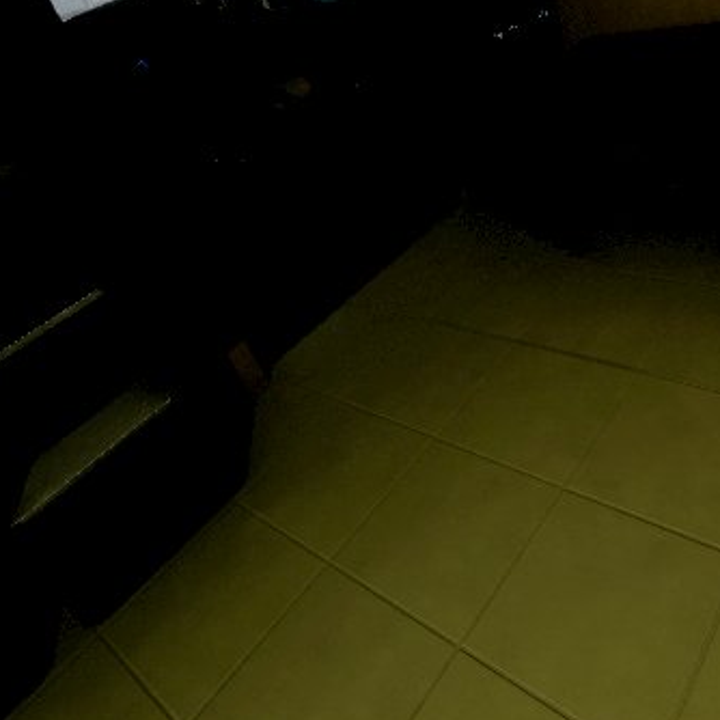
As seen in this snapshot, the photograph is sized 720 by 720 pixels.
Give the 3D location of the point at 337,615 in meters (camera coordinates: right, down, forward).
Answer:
(-0.04, 0.65, 2.01)

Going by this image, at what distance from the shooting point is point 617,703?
1.54 m

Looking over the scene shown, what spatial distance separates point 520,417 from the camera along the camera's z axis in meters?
2.27

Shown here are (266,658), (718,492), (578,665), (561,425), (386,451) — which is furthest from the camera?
(386,451)

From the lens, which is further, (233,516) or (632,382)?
(233,516)

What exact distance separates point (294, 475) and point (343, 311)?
0.95 meters

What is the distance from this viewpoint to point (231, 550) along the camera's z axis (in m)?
2.36

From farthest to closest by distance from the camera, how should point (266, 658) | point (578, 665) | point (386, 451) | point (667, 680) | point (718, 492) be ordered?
1. point (386, 451)
2. point (266, 658)
3. point (718, 492)
4. point (578, 665)
5. point (667, 680)

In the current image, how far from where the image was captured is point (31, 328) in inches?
78.6

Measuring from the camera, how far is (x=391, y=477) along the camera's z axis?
90.9 inches

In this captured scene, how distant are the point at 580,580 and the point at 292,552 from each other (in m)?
0.88

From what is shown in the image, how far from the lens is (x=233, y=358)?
284cm

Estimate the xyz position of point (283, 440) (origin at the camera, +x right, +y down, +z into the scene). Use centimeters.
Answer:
(-26, 27, 267)

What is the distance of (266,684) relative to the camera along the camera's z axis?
6.42 ft

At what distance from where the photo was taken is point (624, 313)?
244 centimetres

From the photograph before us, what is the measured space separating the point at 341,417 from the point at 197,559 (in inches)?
25.1

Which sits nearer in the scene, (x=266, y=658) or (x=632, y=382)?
(x=266, y=658)

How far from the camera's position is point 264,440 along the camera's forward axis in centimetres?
272

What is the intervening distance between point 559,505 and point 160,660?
1.16 m

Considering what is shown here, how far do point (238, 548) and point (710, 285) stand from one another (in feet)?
6.00

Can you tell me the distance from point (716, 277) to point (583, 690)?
1518mm

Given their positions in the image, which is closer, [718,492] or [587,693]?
[587,693]

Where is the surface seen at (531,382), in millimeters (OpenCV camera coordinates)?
(596, 70, 2370)
